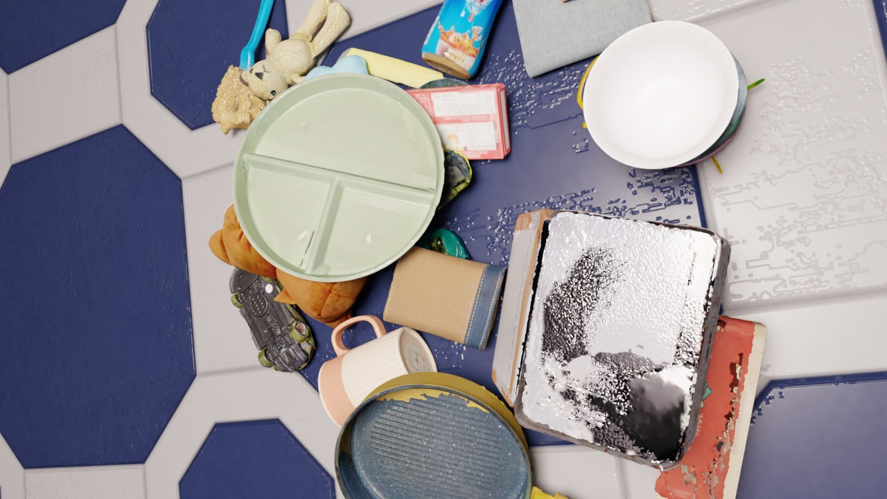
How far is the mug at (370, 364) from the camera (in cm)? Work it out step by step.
Endpoints: (320, 398), (423, 339)
Real size ≈ 13.1 cm
Size in the image = √((423 − 320)² + (398 − 339)²) = 119 px
Focal length ≈ 640 px
Depth = focal length × real size / size in the image = 640 × 13.1 / 119 = 70.5 cm
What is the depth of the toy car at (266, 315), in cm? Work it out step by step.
Endpoints: (239, 269), (288, 372)
Real size ≈ 14.2 cm
Size in the image = √((288 − 239)² + (372 − 269)²) = 114 px
Depth = focal length × real size / size in the image = 640 × 14.2 / 114 = 79.7 cm
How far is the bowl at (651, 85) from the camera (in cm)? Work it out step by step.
Endpoints: (581, 94), (739, 94)
Real size ≈ 13.2 cm
Size in the image = 739 − 581 = 158 px
Depth = focal length × real size / size in the image = 640 × 13.2 / 158 = 53.5 cm
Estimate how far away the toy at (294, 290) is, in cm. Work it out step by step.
Endpoints: (215, 232), (352, 307)
Real size ≈ 18.1 cm
Size in the image = √((352 − 215)² + (307 − 232)²) = 156 px
Depth = focal length × real size / size in the image = 640 × 18.1 / 156 = 74.3 cm
